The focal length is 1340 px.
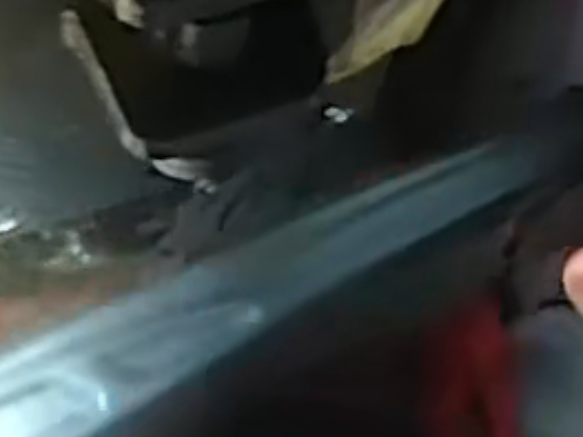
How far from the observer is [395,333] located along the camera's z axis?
3.409 ft

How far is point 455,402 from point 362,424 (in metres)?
0.080

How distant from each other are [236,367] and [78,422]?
0.712 m

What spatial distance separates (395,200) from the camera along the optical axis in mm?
309

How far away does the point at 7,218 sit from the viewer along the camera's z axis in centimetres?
22.4

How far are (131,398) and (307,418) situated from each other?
2.433 feet

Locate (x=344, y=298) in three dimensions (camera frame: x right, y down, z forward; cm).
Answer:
(4.0, 6.1, 102.2)

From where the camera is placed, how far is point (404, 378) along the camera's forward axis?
1044 mm

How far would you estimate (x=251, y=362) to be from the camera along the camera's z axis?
99.2 centimetres

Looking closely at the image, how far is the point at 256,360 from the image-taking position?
0.993m

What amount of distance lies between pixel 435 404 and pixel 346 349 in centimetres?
9.0

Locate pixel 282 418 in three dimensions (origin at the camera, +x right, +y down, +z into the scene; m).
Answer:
(-0.006, 0.149, 1.001)

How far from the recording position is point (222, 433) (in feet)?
3.199

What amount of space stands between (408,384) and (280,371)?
11.0 cm

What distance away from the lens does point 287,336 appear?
1.005m

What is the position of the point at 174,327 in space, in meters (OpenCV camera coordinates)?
(-0.025, 0.023, 0.284)

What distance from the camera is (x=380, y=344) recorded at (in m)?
1.035
